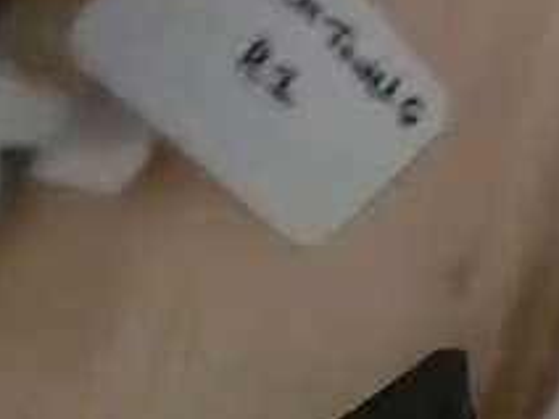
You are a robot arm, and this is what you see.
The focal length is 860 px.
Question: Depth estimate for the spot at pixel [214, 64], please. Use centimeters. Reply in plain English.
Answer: The estimated depth of the spot at pixel [214, 64] from the camera is 13.6 cm.

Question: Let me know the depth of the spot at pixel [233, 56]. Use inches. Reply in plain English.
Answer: The camera is separated from the spot at pixel [233, 56] by 5.4 in.

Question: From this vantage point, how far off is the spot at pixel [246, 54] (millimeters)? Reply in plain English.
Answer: In camera coordinates, the spot at pixel [246, 54] has a depth of 136 mm.

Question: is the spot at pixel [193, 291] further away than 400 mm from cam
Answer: no

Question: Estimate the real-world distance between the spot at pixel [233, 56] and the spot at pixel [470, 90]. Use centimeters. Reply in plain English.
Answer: Going straight from the spot at pixel [233, 56] to the spot at pixel [470, 90] covers 3.8 cm.

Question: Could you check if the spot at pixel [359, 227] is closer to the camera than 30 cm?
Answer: yes

